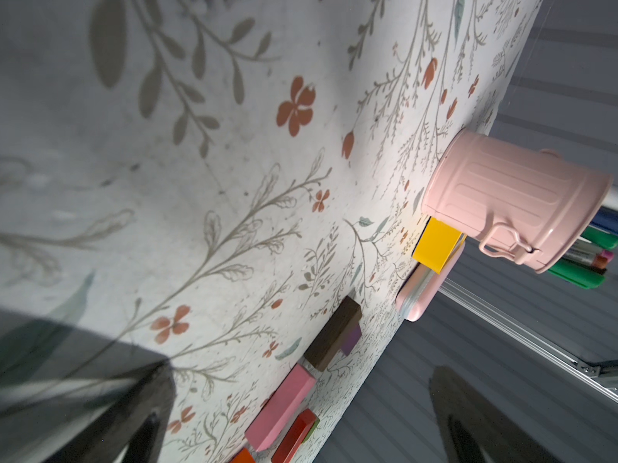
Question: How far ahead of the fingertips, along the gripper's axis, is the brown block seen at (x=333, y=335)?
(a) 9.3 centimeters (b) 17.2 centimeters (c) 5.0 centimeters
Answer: a

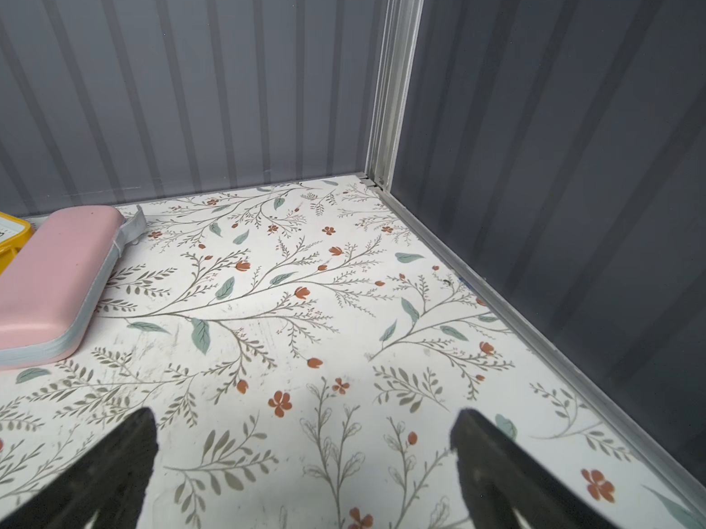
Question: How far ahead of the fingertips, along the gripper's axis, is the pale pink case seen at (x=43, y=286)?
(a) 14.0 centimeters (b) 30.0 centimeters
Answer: a

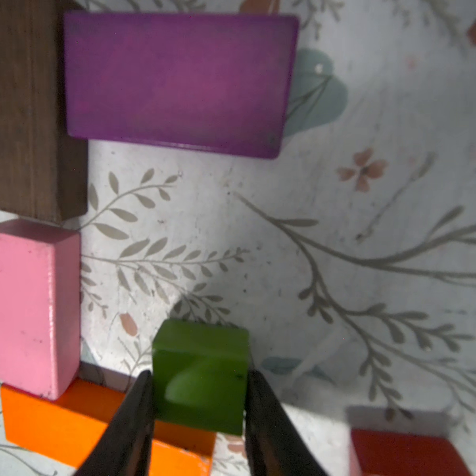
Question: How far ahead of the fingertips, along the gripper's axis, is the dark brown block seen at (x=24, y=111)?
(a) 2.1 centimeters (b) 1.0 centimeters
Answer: a

